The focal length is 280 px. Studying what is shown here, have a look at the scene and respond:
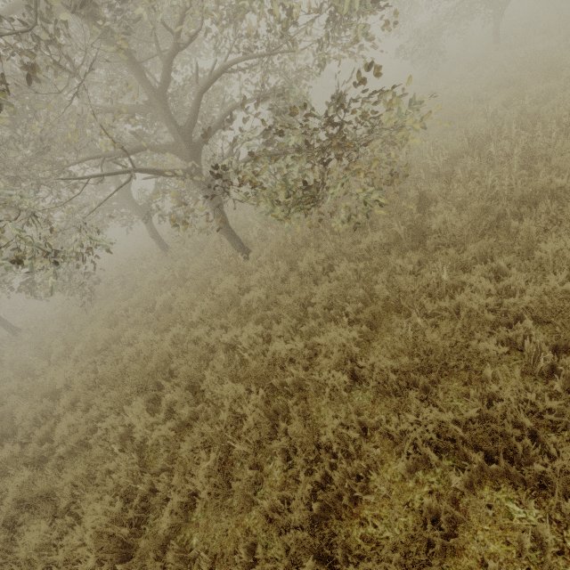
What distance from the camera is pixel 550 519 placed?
2.23m

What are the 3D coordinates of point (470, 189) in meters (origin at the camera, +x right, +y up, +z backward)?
(3.34, 1.72, -5.13)

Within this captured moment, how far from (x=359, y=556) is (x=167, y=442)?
10.4ft

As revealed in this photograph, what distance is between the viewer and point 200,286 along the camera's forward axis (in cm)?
810

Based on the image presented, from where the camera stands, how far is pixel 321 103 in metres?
24.1

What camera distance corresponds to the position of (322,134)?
18.1 metres

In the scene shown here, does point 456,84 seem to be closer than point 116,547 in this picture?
No

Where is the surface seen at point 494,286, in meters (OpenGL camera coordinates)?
(2.85, -0.02, -3.87)

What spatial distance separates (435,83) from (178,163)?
1363 centimetres

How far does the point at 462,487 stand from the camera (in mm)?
2461

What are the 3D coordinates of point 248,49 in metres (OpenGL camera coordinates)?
(-0.74, 4.83, -5.85)

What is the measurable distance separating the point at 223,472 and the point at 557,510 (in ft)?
11.5

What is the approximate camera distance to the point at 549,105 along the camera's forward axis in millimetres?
6680

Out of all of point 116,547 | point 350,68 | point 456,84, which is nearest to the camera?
point 116,547

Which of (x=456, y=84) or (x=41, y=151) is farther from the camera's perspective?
(x=456, y=84)

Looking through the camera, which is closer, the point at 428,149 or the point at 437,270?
the point at 437,270

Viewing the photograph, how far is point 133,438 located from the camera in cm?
503

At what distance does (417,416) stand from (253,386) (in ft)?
6.91

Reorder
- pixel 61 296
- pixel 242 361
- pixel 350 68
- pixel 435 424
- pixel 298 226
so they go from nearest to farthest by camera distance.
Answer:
pixel 435 424, pixel 242 361, pixel 298 226, pixel 61 296, pixel 350 68

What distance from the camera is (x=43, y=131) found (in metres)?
4.23

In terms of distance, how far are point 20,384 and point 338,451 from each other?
11.6 meters

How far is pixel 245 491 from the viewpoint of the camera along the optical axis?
3.26 metres

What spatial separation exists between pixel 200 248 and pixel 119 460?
8.20 metres
